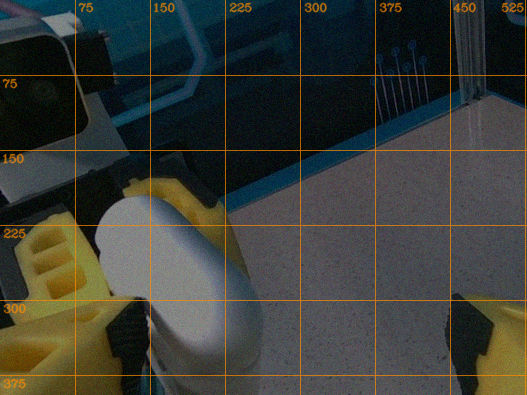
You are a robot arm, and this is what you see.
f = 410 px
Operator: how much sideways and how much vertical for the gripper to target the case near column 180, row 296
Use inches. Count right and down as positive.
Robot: -1.0, -0.2
